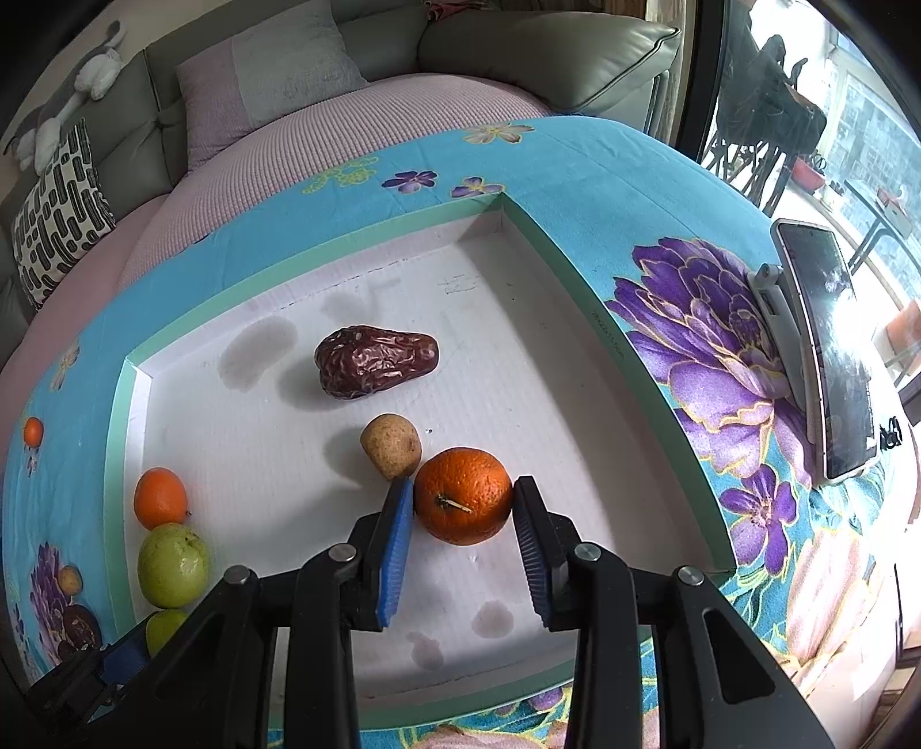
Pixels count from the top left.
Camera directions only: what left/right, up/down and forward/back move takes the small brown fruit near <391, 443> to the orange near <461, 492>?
right 2.7 centimeters, down 1.3 centimeters, back 2.1 centimeters
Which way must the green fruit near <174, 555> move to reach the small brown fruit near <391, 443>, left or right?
right
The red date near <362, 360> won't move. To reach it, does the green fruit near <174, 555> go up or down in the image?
up
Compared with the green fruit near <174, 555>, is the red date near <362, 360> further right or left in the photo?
right
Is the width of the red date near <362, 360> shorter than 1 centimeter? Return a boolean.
false
